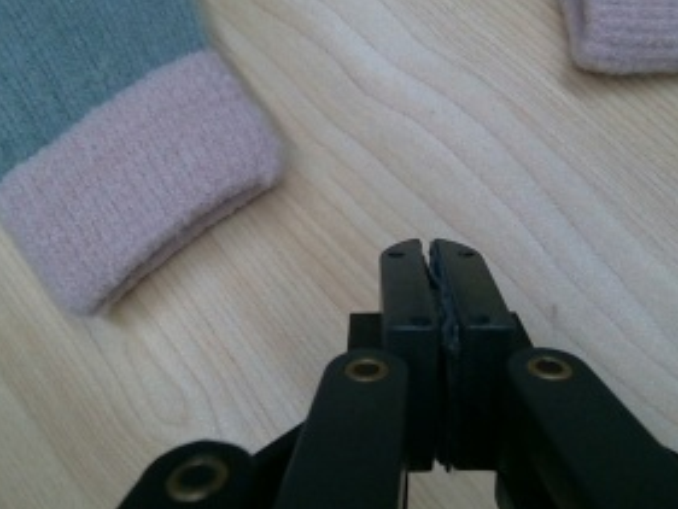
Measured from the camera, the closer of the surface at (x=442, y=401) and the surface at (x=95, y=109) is the surface at (x=442, y=401).
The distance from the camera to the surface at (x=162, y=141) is 6.5 in.
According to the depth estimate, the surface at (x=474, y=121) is 6.8 in from the camera.
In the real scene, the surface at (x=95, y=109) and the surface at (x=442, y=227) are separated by 4.6 in, point to point.
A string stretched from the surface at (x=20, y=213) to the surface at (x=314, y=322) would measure 3.8 in.
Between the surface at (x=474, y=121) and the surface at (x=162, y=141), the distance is 3.9 in.
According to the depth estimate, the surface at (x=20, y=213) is 6.6 in from the camera.
